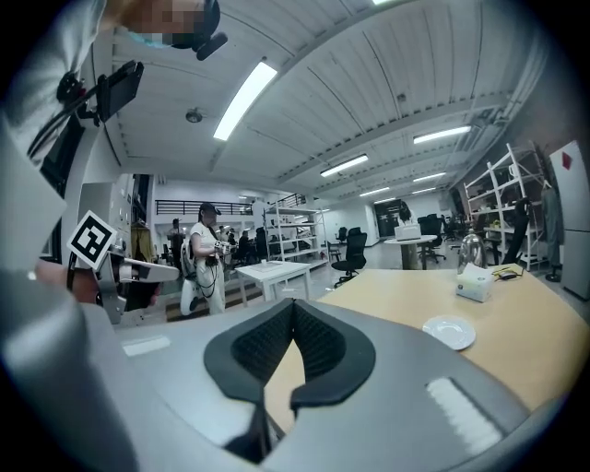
Let me know whether the spot at (377, 229) is farther from the camera than 4 meters. Yes or no?
Answer:
yes
depth from camera for the spot at (199, 148)
In metres, please. Tell me briefly.
Answer:
The depth is 2.0 meters.
Using depth, how far is the spot at (199, 148) from the spot at (318, 121) (metres)? Tell me briefly.
Answer:
Looks like 2.1 meters.
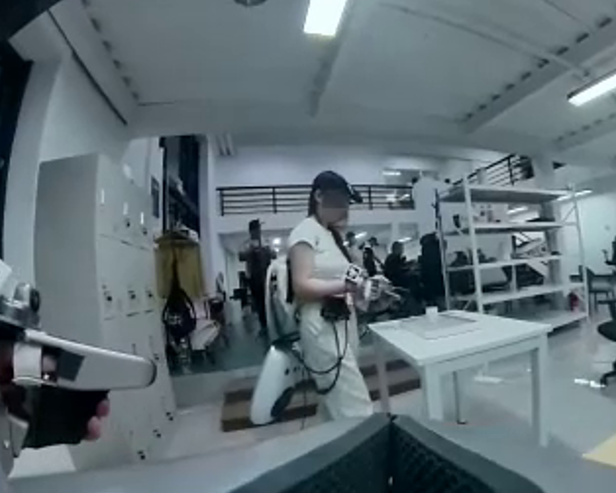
Let me know whether the spot at (479, 24) is farther from the camera than 4 meters. Yes or no?
Answer:
no
depth from camera for the spot at (524, 71)
In metres, please. Tell me briefly.
Answer:
The depth is 2.1 meters.
Using depth, how far is the spot at (263, 405) from the spot at (473, 128) (metres)? Tell me briefly.
Answer:
Looks like 3.6 meters.
